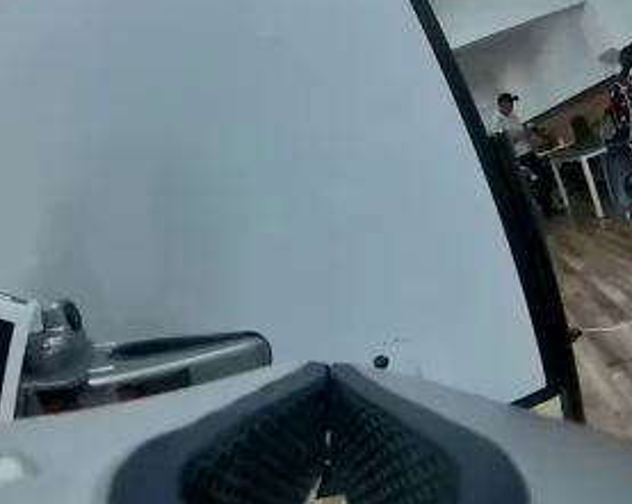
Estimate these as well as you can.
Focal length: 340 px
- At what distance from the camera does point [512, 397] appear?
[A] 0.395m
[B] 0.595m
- A
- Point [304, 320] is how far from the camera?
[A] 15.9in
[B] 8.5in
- A
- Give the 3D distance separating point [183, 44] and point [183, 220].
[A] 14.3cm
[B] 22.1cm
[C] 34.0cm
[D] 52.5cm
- B
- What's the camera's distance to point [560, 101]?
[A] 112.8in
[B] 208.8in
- A
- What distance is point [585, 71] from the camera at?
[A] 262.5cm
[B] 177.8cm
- A
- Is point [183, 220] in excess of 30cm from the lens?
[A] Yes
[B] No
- A
